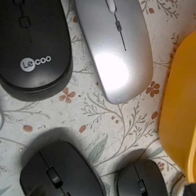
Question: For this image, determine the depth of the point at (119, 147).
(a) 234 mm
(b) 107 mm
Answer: a

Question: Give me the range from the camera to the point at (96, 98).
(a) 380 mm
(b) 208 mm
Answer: b

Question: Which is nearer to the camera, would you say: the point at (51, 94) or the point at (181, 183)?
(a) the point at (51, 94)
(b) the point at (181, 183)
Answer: a

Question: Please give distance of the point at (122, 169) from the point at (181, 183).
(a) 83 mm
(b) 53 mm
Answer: a

